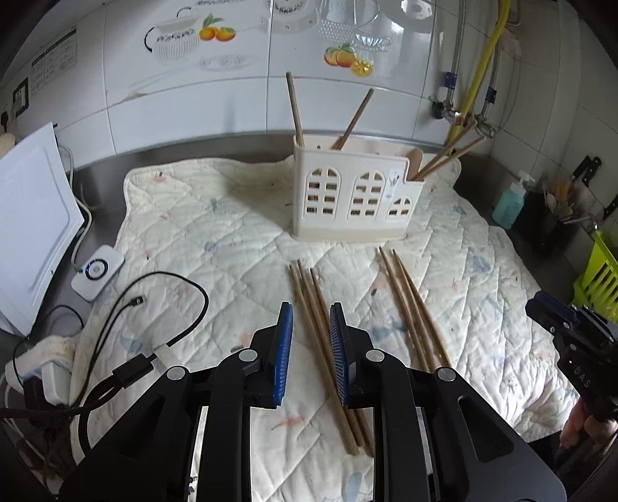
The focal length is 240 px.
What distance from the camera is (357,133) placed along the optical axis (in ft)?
1.485

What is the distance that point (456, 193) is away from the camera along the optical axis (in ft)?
1.799

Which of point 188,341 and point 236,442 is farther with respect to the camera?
point 188,341

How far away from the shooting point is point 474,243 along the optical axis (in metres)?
0.389

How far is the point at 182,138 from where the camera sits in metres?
0.373

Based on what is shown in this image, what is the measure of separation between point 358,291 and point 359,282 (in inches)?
0.59

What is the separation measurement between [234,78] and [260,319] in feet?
1.291

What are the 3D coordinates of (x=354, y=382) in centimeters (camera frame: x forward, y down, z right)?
(6.4, 4.1, 1.3)

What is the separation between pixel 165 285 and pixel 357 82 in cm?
47.7

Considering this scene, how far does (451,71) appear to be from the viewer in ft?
1.099

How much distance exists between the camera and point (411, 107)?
423 mm

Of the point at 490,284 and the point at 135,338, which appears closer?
the point at 135,338

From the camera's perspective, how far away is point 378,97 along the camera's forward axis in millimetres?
400

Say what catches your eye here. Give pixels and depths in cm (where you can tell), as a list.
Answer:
- cream utensil holder (353, 195): 30.9 cm
- dark utensil pot (556, 216)
- white cutting board (31, 224)
- teal soap bottle (510, 205): 43.3 cm
- green rack (599, 278)
- quilted mat (201, 232): 34.7 cm

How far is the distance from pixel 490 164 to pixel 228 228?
0.724 m

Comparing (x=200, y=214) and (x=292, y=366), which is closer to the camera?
(x=292, y=366)

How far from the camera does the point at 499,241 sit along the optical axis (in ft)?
1.302

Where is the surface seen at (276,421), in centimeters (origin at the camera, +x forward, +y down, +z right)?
(17.3, 15.6, -3.2)
